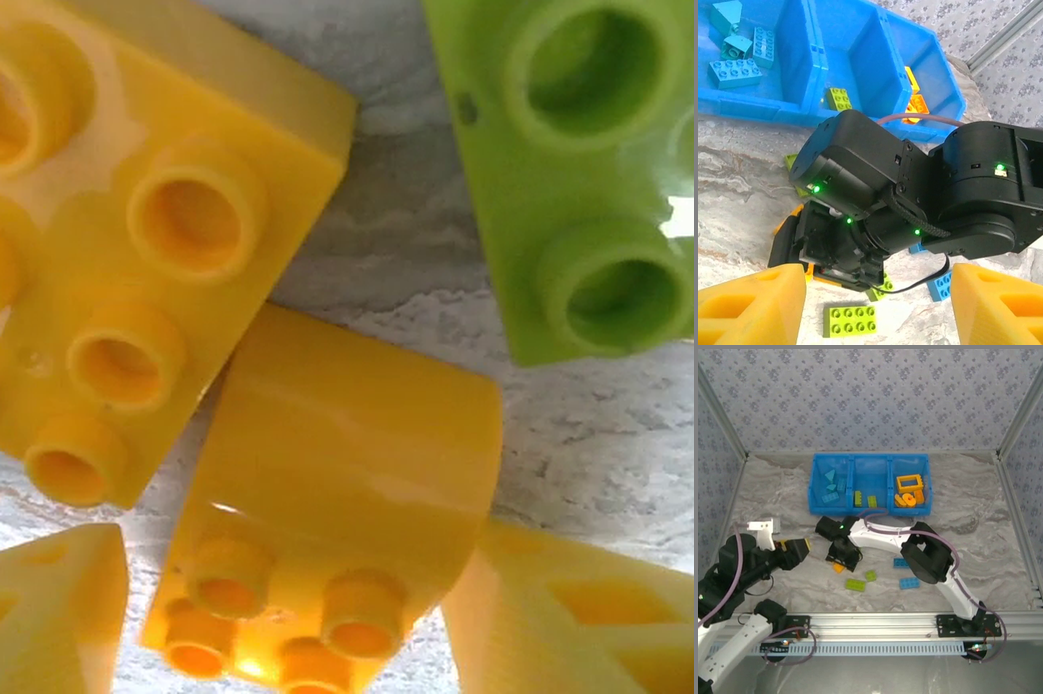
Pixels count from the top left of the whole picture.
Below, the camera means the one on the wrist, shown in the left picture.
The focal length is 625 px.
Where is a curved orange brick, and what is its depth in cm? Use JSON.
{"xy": [353, 455], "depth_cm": 6.7}
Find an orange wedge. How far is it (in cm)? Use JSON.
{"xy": [82, 233], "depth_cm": 5.0}
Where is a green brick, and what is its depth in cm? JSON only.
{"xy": [624, 120], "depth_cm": 3.7}
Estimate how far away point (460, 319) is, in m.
0.072
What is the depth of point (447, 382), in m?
0.072
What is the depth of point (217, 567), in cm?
7.0
